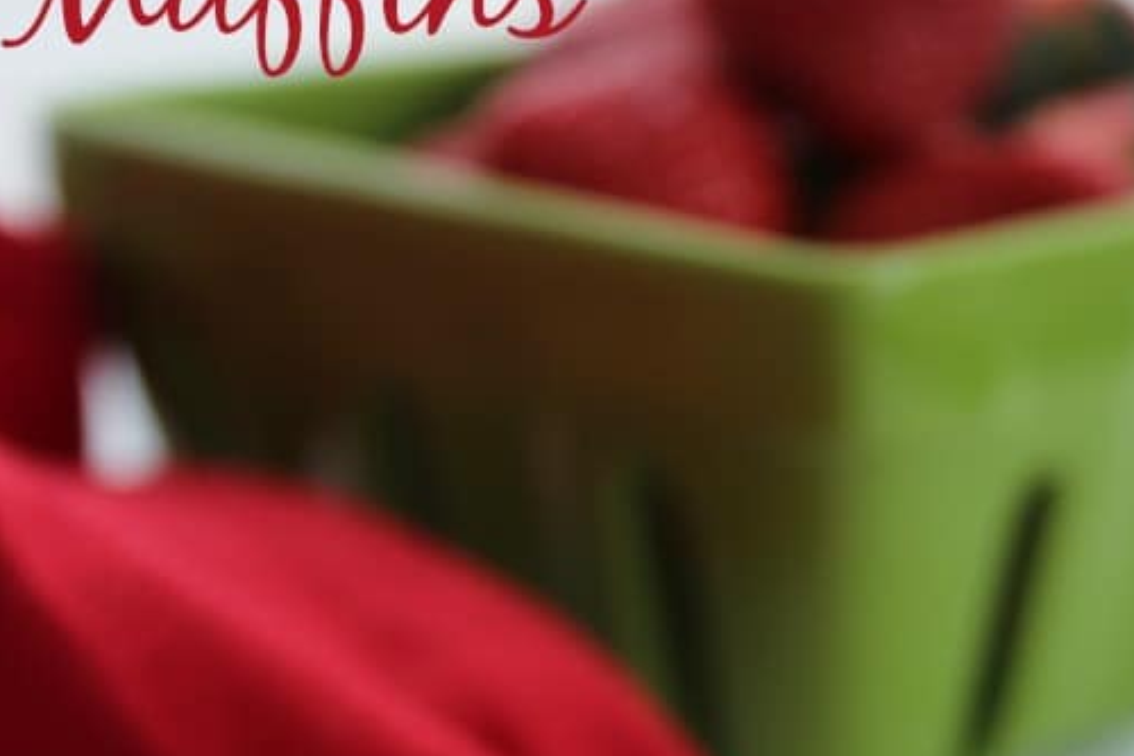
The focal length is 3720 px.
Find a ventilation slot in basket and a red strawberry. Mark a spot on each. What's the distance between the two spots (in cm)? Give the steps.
Ventilation slot in basket: pixel (1010, 616), depth ~ 44.7 cm
Red strawberry: pixel (633, 137), depth ~ 44.7 cm
Difference in the image plane ~ 7.3 cm
Depth difference = 44.7 - 44.7 = 0.0 cm
Distance = sqrt(difference in the image plane**2 + depth difference**2) = sqrt(7.3**2 + 0.0**2) = 7.3 cm
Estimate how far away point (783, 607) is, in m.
0.43
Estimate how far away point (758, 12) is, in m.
0.46
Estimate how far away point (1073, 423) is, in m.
0.43
